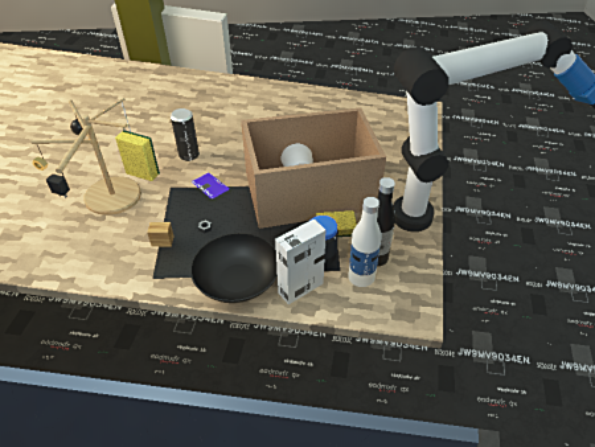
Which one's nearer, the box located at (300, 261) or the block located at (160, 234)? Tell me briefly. Closer: the box
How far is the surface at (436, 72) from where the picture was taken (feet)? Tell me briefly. Estimated at 3.1 feet.
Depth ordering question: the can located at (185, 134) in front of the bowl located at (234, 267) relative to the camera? No
